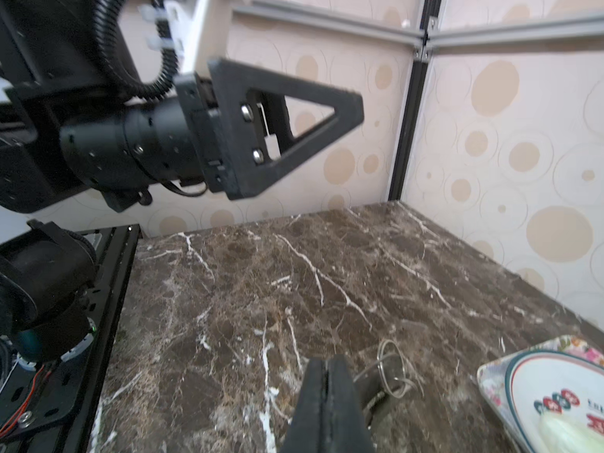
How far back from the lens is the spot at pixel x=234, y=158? The depth is 140 millimeters.
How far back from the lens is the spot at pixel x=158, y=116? The depth is 181 millimeters.
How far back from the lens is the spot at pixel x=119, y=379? The depth is 334 millimeters.
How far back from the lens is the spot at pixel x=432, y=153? The depth is 707 millimeters.
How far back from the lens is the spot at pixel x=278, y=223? The depth is 658 millimeters.
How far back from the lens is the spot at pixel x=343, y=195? The depth is 797 millimeters.
